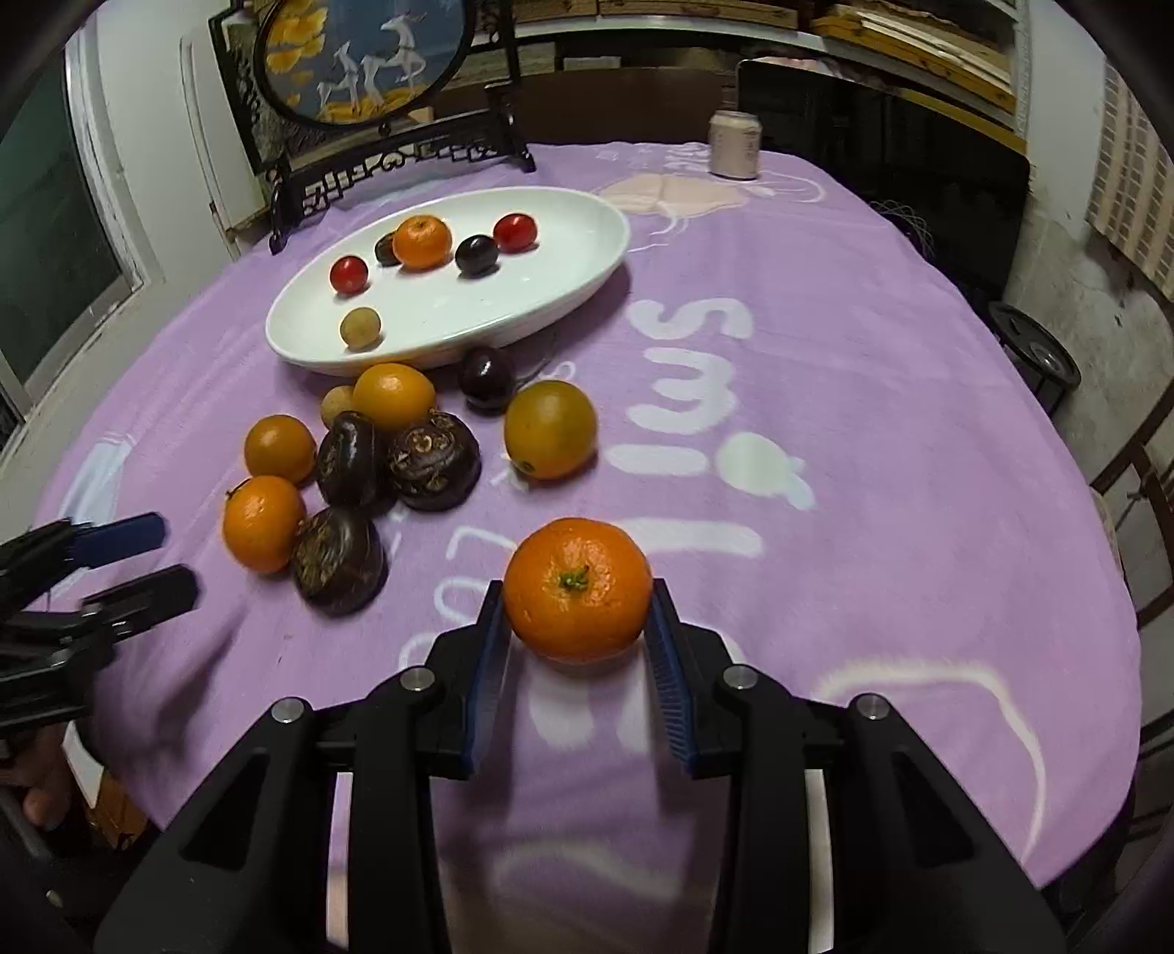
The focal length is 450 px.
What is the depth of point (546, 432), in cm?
16.0
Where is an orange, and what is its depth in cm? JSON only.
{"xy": [577, 594], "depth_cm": 10.1}
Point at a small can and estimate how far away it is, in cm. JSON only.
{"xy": [735, 133], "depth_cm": 39.8}
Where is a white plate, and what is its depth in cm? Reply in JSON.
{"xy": [438, 312], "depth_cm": 26.0}
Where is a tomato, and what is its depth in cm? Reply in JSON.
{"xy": [515, 230], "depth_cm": 28.7}
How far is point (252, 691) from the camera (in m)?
0.124
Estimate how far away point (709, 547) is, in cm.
15.4
